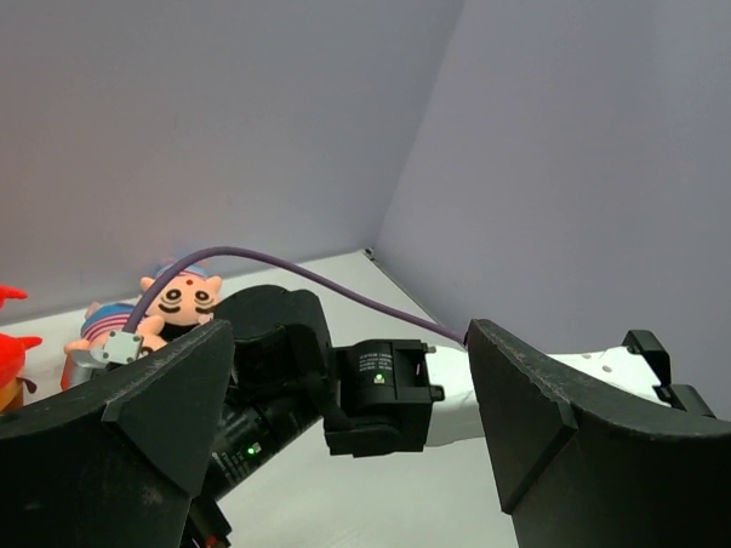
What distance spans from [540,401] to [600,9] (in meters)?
0.841

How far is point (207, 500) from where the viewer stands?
0.306 meters

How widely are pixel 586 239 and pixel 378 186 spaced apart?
0.463 m

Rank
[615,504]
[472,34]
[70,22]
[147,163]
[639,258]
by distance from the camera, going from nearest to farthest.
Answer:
[615,504] → [70,22] → [147,163] → [639,258] → [472,34]

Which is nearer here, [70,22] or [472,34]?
[70,22]

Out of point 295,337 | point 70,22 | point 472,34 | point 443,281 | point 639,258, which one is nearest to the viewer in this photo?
point 295,337

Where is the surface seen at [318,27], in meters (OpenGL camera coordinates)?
(-0.074, 0.384, -0.735)

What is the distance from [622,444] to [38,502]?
81 millimetres

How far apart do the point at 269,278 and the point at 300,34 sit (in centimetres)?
47.7

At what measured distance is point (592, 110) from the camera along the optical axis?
2.535ft

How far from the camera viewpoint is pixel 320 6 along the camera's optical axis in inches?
28.17

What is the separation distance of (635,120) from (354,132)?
0.486 m

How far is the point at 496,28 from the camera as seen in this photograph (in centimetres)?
86.5

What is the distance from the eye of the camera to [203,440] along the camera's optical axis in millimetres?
129

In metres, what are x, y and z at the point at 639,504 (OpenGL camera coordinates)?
(0.036, -0.030, -0.062)

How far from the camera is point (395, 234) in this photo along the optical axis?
3.833 feet

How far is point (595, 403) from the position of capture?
80 millimetres

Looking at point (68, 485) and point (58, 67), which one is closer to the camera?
point (68, 485)

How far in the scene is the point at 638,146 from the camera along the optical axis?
0.731 meters

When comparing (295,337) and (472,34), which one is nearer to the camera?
(295,337)

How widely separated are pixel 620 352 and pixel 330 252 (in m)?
0.813

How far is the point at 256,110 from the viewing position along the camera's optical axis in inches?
29.99

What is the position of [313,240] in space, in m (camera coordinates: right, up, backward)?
(-0.117, 0.075, -1.065)
